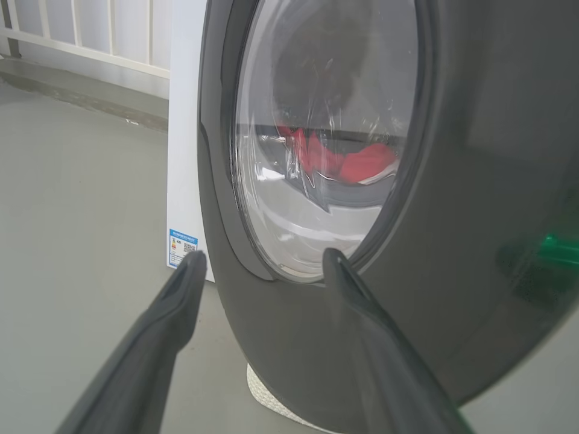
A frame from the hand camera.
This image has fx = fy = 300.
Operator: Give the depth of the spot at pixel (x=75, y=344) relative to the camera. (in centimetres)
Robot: It's about 45.7 cm away.
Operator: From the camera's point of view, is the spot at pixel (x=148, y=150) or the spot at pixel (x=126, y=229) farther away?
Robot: Looks like the spot at pixel (x=148, y=150).
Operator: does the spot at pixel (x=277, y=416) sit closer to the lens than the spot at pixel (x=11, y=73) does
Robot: Yes.
